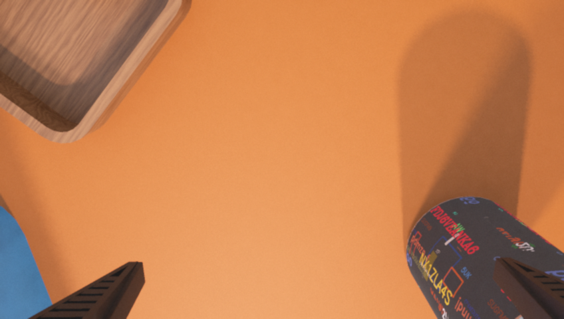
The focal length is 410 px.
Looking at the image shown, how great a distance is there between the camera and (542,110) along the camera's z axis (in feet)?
0.811

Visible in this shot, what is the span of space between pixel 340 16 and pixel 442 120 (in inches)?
3.46

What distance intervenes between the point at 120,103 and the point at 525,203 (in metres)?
0.262

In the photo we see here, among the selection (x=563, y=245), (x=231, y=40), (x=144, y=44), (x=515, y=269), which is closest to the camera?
(x=515, y=269)

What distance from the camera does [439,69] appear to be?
238mm

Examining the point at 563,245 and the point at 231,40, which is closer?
the point at 231,40

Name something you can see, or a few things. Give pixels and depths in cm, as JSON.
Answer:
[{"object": "can", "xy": [469, 254], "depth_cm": 20.7}, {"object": "tray", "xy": [78, 58], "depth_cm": 22.9}]

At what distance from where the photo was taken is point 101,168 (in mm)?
251

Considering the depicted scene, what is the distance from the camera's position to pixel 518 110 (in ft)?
0.810

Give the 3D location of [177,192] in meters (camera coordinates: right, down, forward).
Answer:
(-0.066, 0.021, 0.257)

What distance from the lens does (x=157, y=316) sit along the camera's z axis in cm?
28.4

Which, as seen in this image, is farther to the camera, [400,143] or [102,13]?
[400,143]

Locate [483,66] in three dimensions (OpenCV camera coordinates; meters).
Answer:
(0.118, -0.054, 0.238)

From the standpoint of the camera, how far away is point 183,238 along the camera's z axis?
0.874ft

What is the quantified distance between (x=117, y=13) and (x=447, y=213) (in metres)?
0.222

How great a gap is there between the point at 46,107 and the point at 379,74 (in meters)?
0.193

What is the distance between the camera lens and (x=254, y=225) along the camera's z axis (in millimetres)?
265

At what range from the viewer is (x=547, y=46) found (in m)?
0.236
